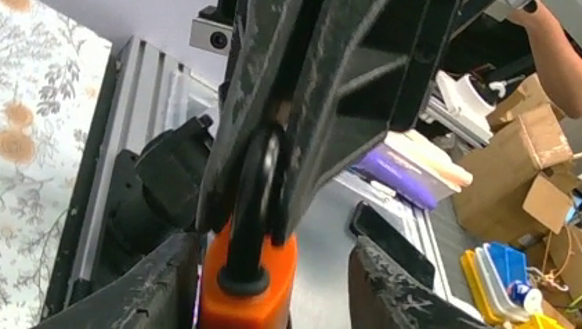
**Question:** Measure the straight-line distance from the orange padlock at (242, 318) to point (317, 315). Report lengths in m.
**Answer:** Around 0.601 meters, point to point.

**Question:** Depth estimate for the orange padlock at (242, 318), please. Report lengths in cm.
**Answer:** Approximately 11.3 centimeters.

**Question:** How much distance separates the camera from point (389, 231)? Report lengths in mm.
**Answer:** 899 millimeters.

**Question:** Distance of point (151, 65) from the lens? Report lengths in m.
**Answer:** Point (151, 65) sits about 0.769 meters away.

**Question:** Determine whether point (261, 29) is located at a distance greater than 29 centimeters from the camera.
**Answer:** No.

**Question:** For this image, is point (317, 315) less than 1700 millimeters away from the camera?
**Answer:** Yes.

